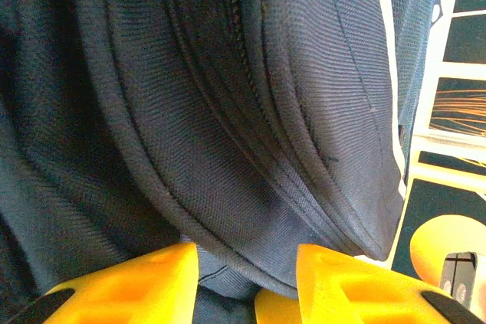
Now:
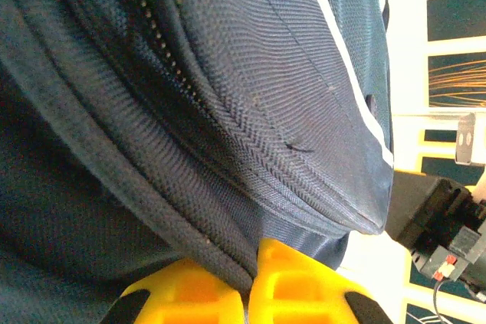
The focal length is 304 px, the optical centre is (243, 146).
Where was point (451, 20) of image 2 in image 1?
[471, 43]
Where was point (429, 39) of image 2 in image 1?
[444, 59]
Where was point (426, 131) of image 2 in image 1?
[421, 152]
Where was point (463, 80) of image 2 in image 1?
[468, 106]
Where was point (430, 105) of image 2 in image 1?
[430, 126]
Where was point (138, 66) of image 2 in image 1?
moved
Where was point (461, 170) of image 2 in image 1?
[450, 197]
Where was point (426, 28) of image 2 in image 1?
[444, 47]
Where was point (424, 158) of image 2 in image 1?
[415, 180]
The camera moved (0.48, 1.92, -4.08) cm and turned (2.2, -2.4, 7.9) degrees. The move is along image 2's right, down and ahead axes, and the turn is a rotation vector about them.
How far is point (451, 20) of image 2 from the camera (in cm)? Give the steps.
Same point in image 1: (471, 43)
Lens distortion: small
Without the rotation = (471, 43) rotated by (-2.2, 2.4, -7.9) degrees = (472, 21)
Disparity in x = 472 - 451 = 21 px
Pixels from centre = 472 - 243 = 229 px
Depth = (focal length * move right - pixels from centre * move ahead) / disparity = (304 * 0.48 - 229 * (-4.08)) / 21 = (145.92 - (-934.32)) / 21 = 1080.24 / 21 = 51.4 cm
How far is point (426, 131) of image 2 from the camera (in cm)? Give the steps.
Same point in image 1: (421, 152)
Lens distortion: small
Without the rotation = (421, 152) rotated by (-2.2, 2.4, -7.9) degrees = (438, 138)
Disparity in x = 438 - 426 = 12 px
Pixels from centre = 438 - 243 = 195 px
Depth = (focal length * move right - pixels from centre * move ahead) / disparity = (304 * 0.48 - 195 * (-4.08)) / 12 = (145.92 - (-795.6)) / 12 = 941.52 / 12 = 78.5 cm
